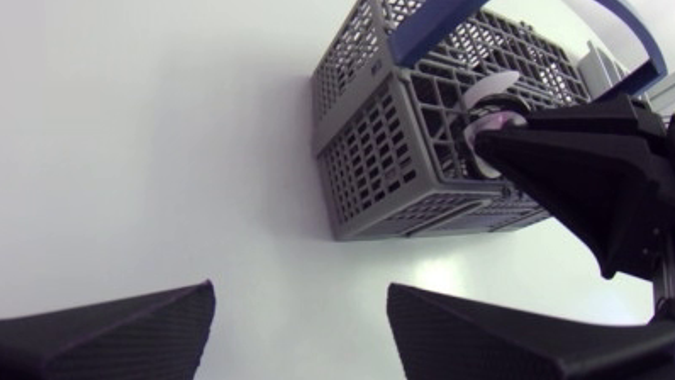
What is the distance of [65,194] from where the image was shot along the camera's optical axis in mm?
201

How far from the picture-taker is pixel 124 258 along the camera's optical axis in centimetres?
20.6

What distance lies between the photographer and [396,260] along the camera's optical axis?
28.7 centimetres

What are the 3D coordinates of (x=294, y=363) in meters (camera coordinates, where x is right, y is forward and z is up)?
(-0.026, 0.229, -0.112)

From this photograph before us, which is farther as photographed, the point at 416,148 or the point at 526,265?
the point at 526,265

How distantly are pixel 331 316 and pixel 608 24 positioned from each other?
3.805 ft

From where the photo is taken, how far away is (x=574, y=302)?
0.371 metres

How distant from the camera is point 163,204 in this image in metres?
0.229

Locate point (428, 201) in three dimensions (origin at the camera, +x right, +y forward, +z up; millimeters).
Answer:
(47, 194, -6)

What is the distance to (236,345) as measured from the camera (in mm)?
218

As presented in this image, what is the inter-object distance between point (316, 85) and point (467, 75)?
128 millimetres

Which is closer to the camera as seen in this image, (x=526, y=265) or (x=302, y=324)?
(x=302, y=324)

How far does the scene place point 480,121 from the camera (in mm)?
180

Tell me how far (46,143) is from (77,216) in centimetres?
5.9

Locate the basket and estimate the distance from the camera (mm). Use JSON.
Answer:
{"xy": [428, 141], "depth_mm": 173}

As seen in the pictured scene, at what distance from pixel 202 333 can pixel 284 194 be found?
0.575 feet

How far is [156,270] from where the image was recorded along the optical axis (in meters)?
0.213

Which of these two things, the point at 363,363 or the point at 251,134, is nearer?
the point at 363,363
